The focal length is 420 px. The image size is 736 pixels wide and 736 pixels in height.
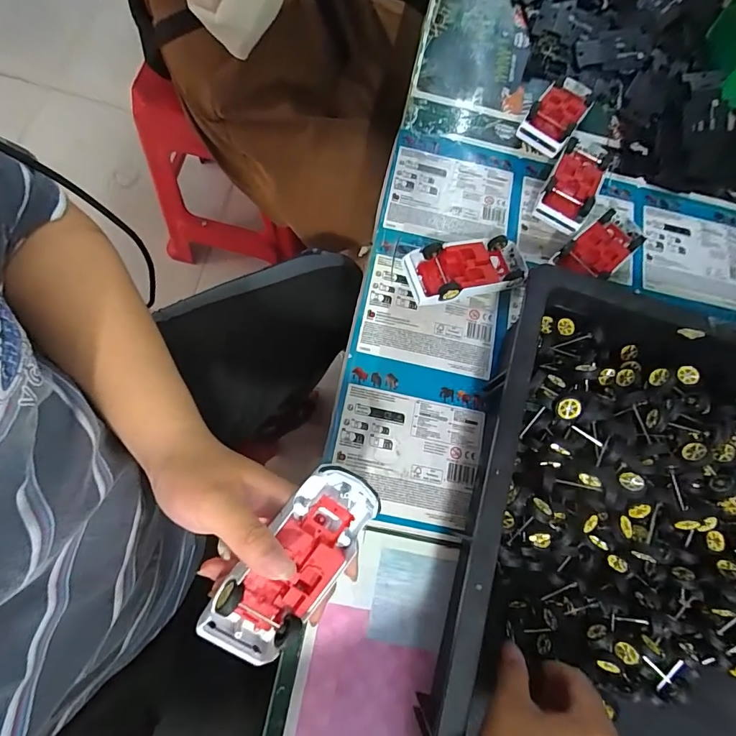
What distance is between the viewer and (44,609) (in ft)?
0.822

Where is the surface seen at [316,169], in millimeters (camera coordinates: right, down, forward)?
(-83, -319, 676)

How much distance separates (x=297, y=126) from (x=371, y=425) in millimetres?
498

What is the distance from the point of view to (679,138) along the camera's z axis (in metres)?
0.498

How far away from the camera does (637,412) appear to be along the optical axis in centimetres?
34.5

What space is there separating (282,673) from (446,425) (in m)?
0.243

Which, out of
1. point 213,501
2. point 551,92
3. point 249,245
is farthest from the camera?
point 249,245

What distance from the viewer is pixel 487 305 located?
43.5 centimetres

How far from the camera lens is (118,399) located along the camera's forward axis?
0.307 metres

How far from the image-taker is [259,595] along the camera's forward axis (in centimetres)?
27.4

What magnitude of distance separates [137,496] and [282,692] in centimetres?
18.8

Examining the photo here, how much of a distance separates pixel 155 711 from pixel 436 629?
0.871 feet

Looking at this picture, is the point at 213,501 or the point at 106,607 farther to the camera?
the point at 106,607

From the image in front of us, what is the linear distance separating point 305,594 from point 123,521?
146mm

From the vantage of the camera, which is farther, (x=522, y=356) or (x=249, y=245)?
(x=249, y=245)

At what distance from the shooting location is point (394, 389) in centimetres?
40.1

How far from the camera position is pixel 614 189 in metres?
0.491

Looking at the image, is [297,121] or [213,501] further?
[297,121]

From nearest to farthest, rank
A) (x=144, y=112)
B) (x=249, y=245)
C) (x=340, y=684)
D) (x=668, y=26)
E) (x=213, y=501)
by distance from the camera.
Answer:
(x=213, y=501) < (x=340, y=684) < (x=668, y=26) < (x=144, y=112) < (x=249, y=245)

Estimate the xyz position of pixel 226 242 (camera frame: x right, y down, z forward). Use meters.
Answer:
(-0.350, -0.310, 1.038)

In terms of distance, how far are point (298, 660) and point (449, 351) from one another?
0.295 m

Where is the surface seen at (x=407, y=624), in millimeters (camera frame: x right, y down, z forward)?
(33, 212, 346)

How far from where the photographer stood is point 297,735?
1.049 ft
